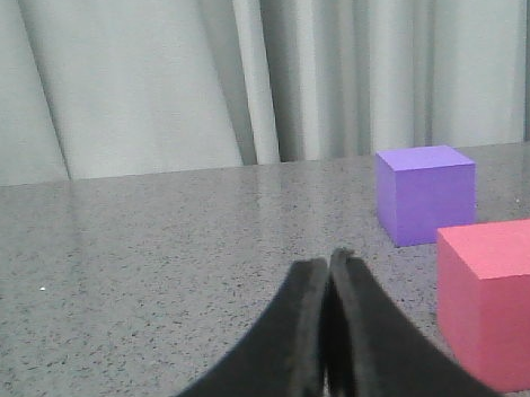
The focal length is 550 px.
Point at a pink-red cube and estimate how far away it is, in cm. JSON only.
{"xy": [522, 303], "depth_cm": 24.2}
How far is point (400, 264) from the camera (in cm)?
38.3
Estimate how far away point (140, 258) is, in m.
0.420
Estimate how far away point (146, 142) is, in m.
0.645
